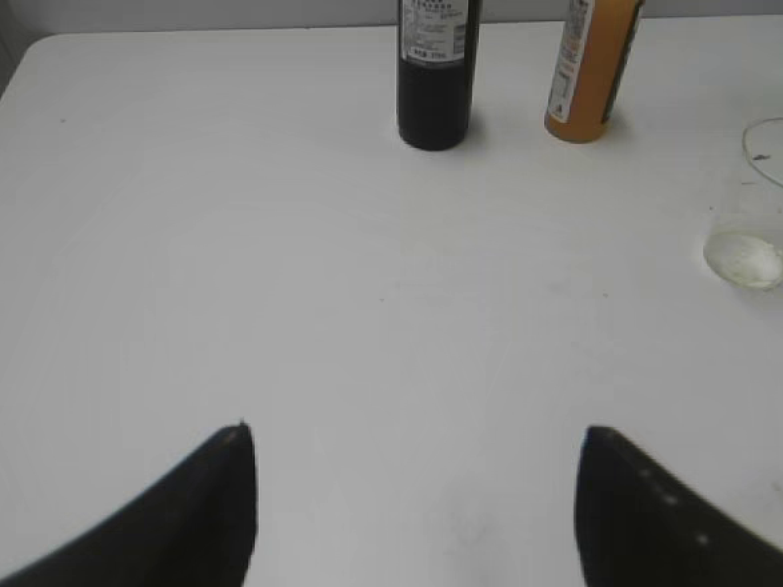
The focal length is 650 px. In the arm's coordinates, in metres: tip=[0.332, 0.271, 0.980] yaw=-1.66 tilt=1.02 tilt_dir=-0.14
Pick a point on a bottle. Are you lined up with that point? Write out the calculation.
Bottle: pixel (600, 27)
Spot straight below the gripper: below the image
Offset right in the image ~ 0.139 m
Offset up in the image ~ 0.381 m
Image right, in the arm's axes = (cos(yaw), sin(yaw)) = (cos(-1.66), sin(-1.66)) = (-0.089, -0.996)
Image up, in the arm's axes = (-sin(yaw), cos(yaw)) = (0.996, -0.089)
Move = offset right * image right + offset up * image up = 0.139 * (-0.089, -0.996) + 0.381 * (0.996, -0.089) = (0.367, -0.172) m
Goal = tip + move = (0.332, 0.271) + (0.367, -0.172) = (0.699, 0.099) m
Length of the move = sqrt(0.367**2 + (-0.172)**2) = 0.405 m
Lined up (within 0.02 m)? 0.405 >= 0.02, so no
